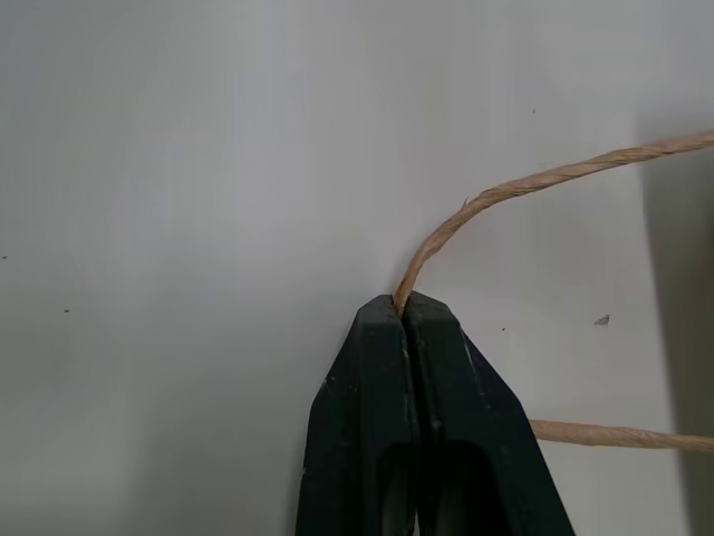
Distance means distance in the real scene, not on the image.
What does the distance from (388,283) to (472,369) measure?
40 millimetres

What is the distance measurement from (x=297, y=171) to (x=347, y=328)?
0.039m

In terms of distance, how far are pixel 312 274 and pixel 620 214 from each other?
91 millimetres

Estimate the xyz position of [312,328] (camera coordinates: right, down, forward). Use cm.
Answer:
(-0.8, 1.4, 10.0)

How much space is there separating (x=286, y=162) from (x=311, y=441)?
0.067 m

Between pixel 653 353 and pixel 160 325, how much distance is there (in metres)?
0.125

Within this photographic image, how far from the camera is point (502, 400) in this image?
0.065m

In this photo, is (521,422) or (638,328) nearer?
(521,422)

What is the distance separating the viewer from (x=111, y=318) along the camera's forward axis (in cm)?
9.0

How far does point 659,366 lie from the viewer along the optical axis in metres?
0.116

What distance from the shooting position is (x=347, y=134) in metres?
0.110

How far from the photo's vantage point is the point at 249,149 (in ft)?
0.342

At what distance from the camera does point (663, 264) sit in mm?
126

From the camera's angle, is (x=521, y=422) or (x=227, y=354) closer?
(x=521, y=422)

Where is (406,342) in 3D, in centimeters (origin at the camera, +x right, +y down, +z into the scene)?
(1.0, 1.3, 7.5)

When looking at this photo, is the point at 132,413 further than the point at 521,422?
Yes

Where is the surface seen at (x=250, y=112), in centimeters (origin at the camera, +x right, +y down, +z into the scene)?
(-2.4, -3.7, 10.6)

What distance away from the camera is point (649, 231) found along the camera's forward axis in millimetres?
127

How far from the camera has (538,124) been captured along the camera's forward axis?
126 millimetres

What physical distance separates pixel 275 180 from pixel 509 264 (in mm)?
61

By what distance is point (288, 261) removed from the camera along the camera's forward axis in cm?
10.2
